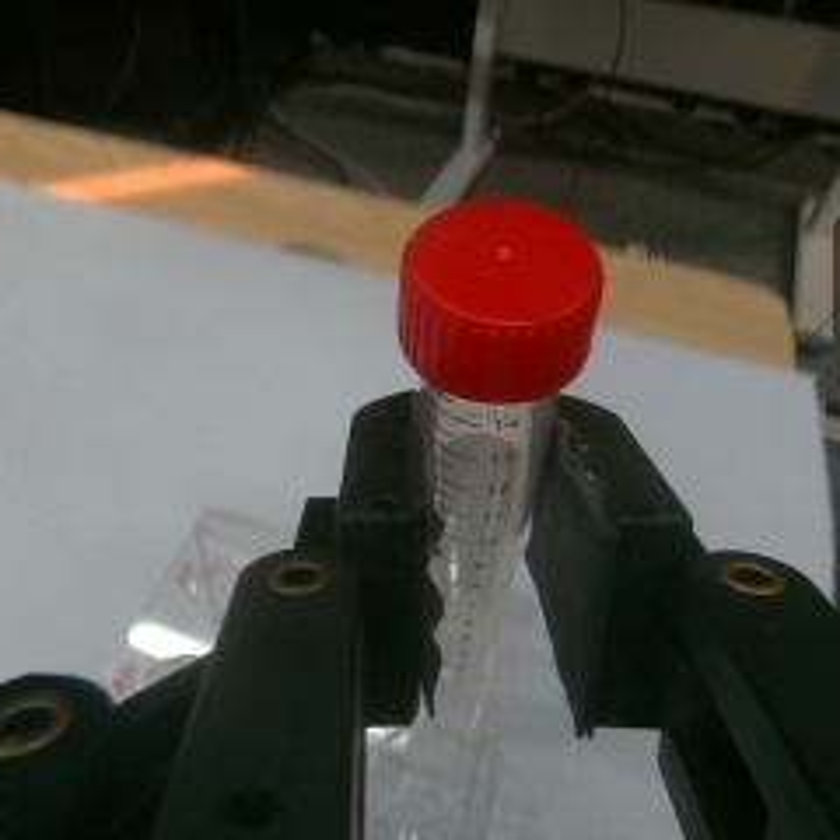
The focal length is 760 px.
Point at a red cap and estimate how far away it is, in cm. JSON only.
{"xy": [498, 330], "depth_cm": 6.0}
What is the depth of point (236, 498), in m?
0.266
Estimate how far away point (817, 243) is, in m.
1.497
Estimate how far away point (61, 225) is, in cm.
37.7
